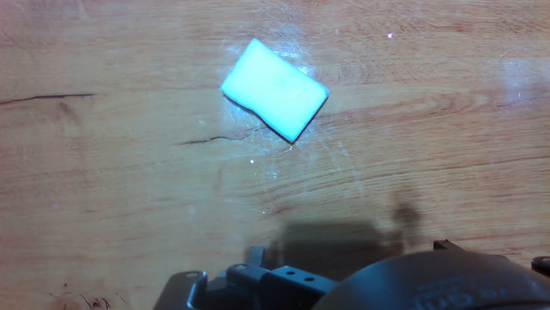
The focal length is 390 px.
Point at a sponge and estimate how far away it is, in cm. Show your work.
Pixel: (266, 85)
Opposite edges: (237, 63), (311, 117)
Size in pixels = sqrt((311 - 237)^2 + (117 - 63)^2) = 92 px
Actual size: about 9.4 cm
Depth = focal length * actual size / size in pixels = 390 * 9.4 / 92 = 39.8 cm
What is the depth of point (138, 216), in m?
0.429
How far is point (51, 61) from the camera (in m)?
0.425
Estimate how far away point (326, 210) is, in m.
0.428
